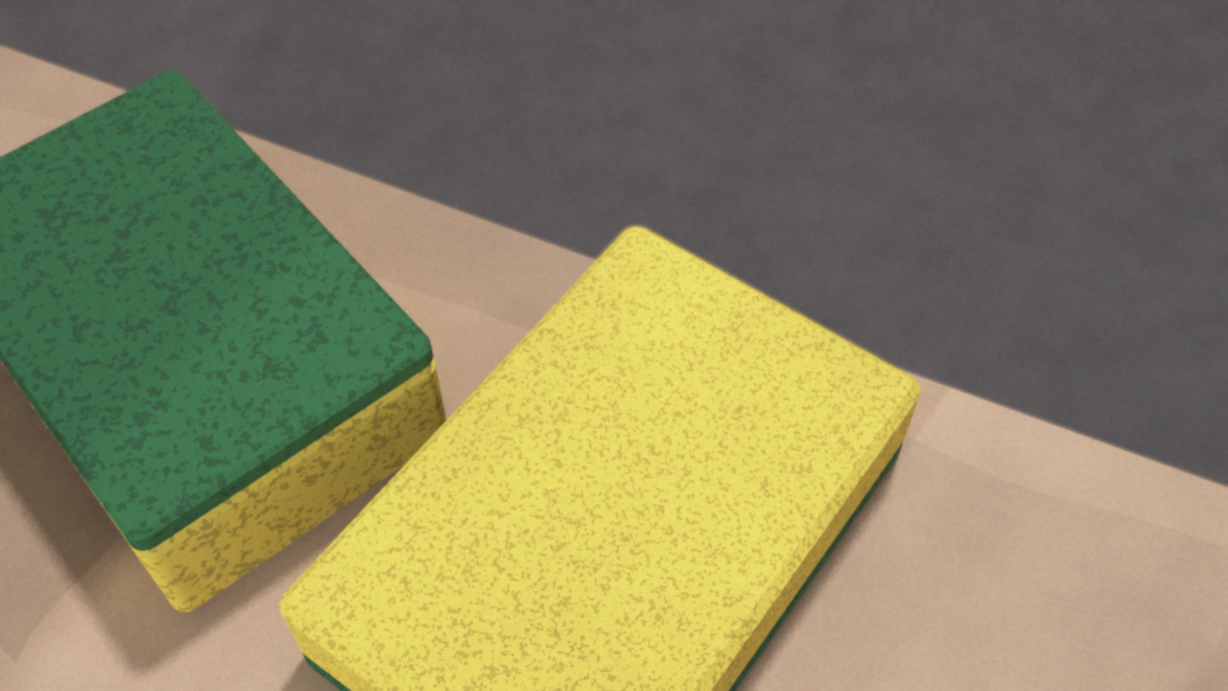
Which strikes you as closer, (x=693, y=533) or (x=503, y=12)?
(x=693, y=533)

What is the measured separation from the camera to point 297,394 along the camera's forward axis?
0.795 ft

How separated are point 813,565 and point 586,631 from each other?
0.05 metres

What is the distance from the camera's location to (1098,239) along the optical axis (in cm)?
135.9

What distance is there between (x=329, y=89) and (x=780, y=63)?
0.51 metres

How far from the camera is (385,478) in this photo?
0.27m

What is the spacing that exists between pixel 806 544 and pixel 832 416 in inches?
1.06

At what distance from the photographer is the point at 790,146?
4.707 ft

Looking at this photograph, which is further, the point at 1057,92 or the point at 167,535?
the point at 1057,92

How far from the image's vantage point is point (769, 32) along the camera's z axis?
1.54 meters

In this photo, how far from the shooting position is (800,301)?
1315mm

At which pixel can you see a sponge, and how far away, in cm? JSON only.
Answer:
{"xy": [613, 496], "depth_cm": 23.8}

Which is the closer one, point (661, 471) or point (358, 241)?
point (661, 471)

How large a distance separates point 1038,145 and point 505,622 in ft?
4.36

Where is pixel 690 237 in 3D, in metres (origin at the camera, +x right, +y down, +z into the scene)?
(0.079, -0.112, 1.363)

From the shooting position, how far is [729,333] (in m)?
0.26

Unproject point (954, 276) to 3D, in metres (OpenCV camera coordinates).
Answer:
(0.344, -0.069, 1.332)

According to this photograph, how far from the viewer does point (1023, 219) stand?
4.510 ft
